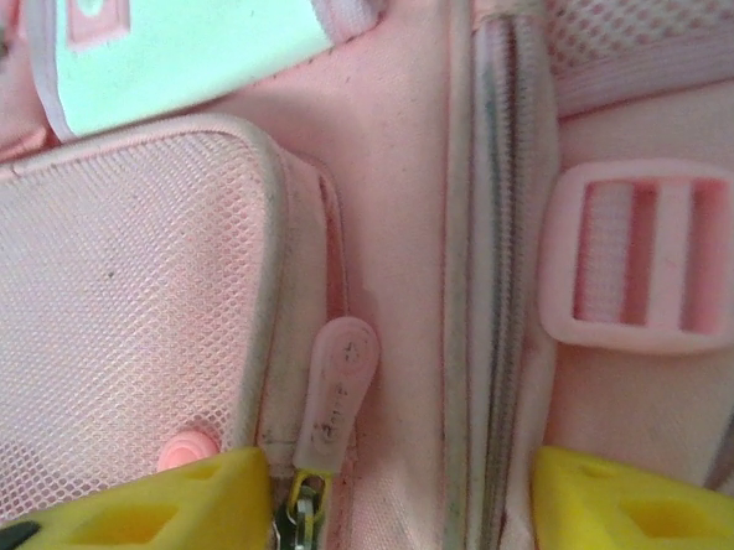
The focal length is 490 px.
What left/right and up/down correction puts the pink strap buckle at 656,270 dead ahead of the jaws? Use a full sentence.

Aligning the claw with the pink strap buckle at 656,270 in the end effector's frame takes 4.5 centimeters to the right and 3.8 centimeters up.

How far should the end effector advance along its axis to be level with the pink strap buckle at 656,270? Use a full sentence.

Projected onto the approach axis, the distance from the fingertips to the pink strap buckle at 656,270 comes to 0.8 centimeters.

